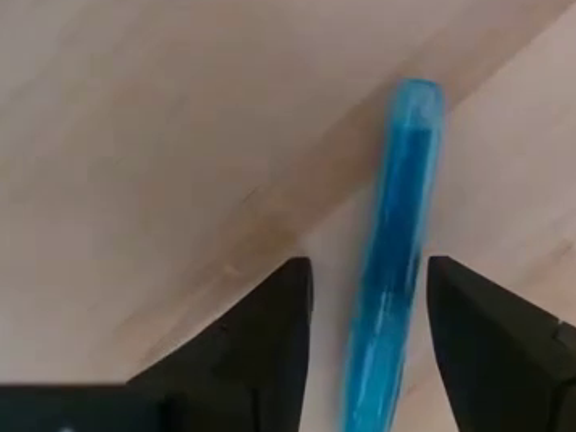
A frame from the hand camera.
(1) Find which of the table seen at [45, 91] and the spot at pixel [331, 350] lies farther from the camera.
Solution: The spot at pixel [331, 350].
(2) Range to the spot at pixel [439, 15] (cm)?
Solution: 9.1 cm.
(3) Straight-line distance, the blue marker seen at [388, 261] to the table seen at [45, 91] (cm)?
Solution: 6.7 cm.
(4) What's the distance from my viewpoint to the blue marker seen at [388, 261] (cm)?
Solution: 10.2 cm.
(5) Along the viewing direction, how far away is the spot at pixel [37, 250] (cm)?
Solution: 9.5 cm.
